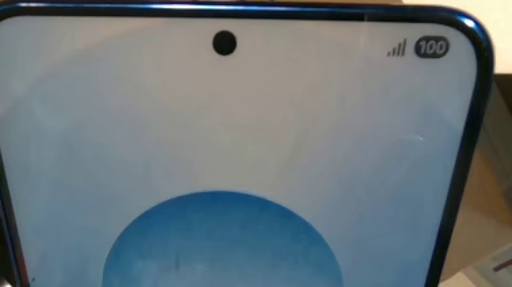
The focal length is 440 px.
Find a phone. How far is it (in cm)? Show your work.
Pixel: (232, 140)
Edges: (6, 223), (453, 225)
Size in pixels = sqrt((453 - 6)^2 + (225 - 223)^2) = 447 px
Actual size: about 8.0 cm
Distance = focal length * actual size / size in pixels = 440 * 8.0 / 447 = 7.9 cm
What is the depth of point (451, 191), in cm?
7.4
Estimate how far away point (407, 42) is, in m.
0.065
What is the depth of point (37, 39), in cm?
6.7
